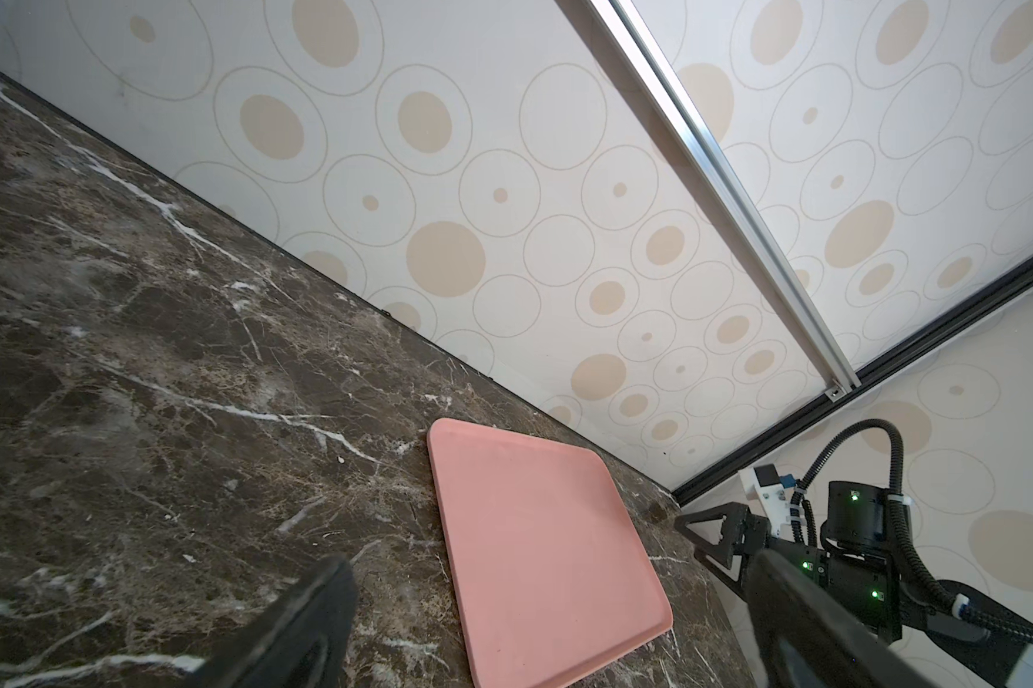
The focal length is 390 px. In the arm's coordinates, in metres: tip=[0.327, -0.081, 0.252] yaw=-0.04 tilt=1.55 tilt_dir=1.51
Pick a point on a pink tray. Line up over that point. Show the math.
Pink tray: at (559, 590)
Spot straight below the gripper: below the image
Error right in the image ~ 0.257 m
Error up in the image ~ 0.215 m
Image right, in the arm's axes = (cos(yaw), sin(yaw)) = (cos(-0.04), sin(-0.04)) = (0.999, -0.040)
Image up, in the arm's axes = (-sin(yaw), cos(yaw)) = (0.040, 0.999)
Move = error right * image right + error up * image up = 0.257 * (0.999, -0.040) + 0.215 * (0.040, 0.999) = (0.265, 0.205) m
Target = tip + move = (0.327, -0.081) + (0.265, 0.205) = (0.592, 0.124) m
Length of the move = sqrt(0.265**2 + 0.205**2) = 0.335 m
Lined up before the move (within 0.02 m)? 0.335 >= 0.02, so no
